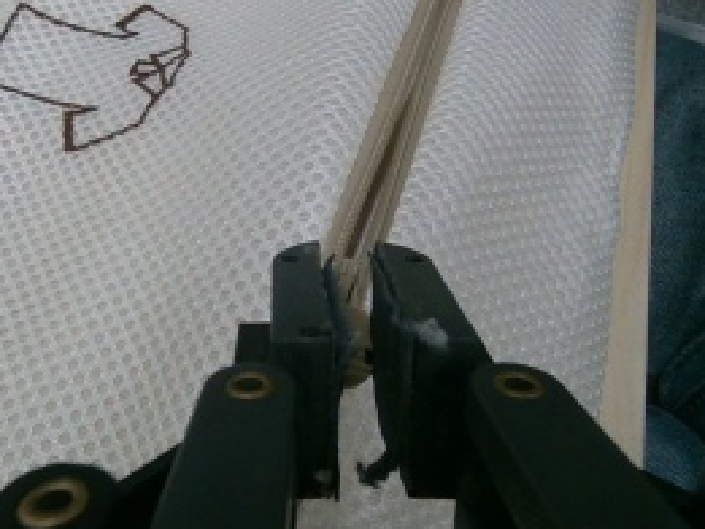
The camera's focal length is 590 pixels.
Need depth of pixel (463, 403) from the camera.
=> 7.7 centimetres
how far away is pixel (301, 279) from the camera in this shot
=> 9.3 centimetres
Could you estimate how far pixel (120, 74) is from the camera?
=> 17.4 centimetres
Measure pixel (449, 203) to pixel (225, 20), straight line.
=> 9.9 centimetres
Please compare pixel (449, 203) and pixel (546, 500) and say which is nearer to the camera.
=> Pixel (546, 500)
